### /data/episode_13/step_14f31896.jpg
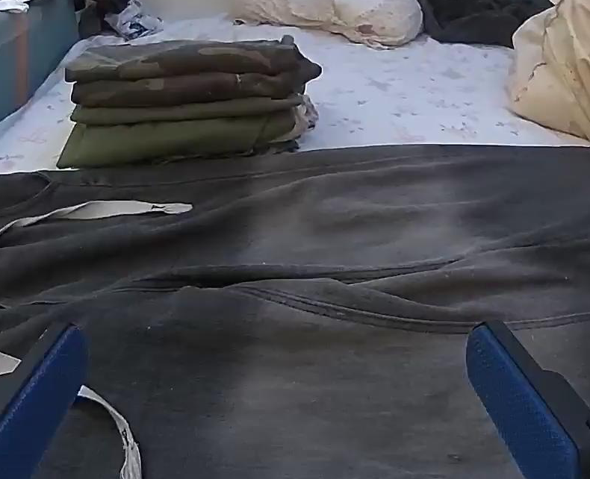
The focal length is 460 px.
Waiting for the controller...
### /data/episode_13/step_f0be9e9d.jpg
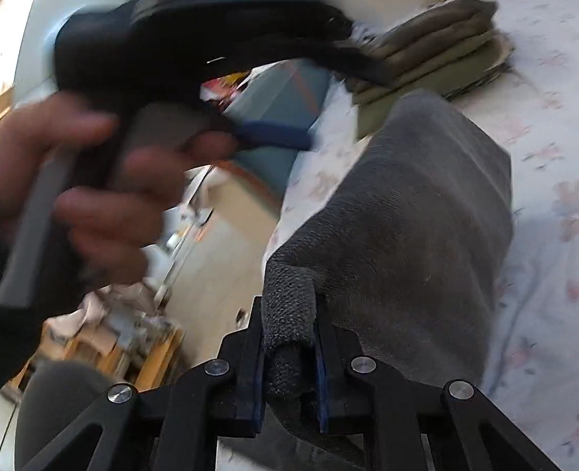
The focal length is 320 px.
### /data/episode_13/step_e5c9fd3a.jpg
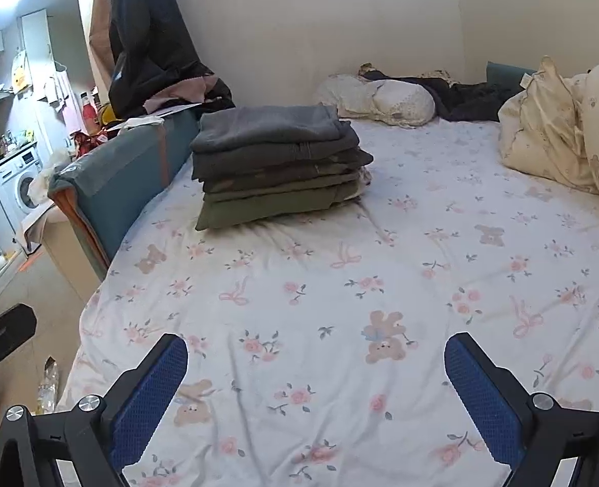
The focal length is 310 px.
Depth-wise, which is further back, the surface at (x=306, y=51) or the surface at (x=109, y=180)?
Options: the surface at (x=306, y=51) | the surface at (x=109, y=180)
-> the surface at (x=306, y=51)
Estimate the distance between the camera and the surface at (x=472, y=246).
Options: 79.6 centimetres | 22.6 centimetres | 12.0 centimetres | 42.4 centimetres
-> 42.4 centimetres
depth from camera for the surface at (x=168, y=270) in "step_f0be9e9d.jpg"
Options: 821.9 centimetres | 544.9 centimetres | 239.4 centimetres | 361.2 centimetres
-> 239.4 centimetres
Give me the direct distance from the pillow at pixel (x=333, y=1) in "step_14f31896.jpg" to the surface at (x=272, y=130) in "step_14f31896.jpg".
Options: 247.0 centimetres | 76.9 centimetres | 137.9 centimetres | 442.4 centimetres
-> 76.9 centimetres
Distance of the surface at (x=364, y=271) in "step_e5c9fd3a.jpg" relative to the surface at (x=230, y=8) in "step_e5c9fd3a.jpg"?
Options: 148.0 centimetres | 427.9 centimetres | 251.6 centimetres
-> 148.0 centimetres
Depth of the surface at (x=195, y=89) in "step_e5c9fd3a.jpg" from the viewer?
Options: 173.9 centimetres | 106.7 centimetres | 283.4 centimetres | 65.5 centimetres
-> 106.7 centimetres
